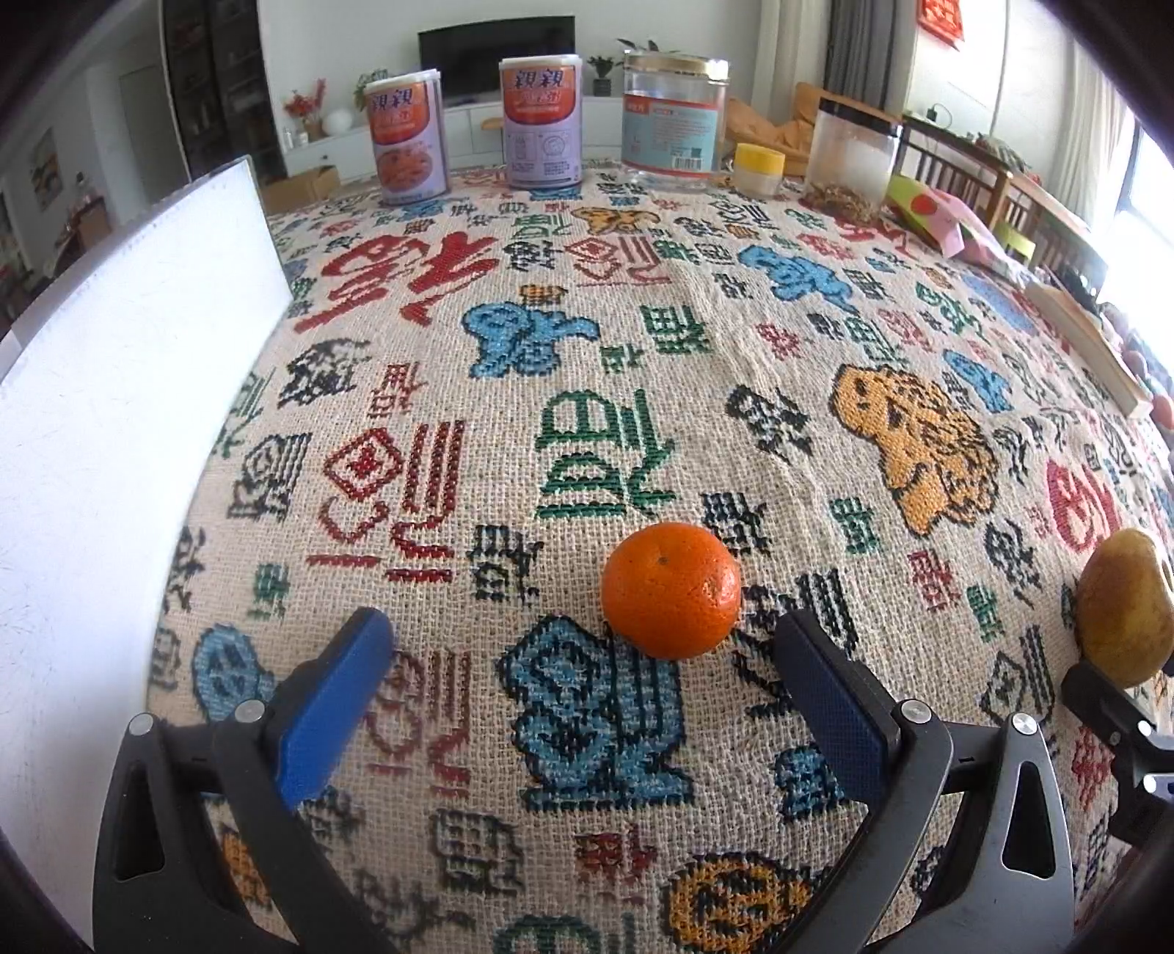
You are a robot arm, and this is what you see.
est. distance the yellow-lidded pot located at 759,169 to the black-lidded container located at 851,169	9.8 cm
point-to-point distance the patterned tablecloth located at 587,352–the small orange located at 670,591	11.5 cm
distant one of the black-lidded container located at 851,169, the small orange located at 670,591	the black-lidded container
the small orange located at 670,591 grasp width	3.3 cm
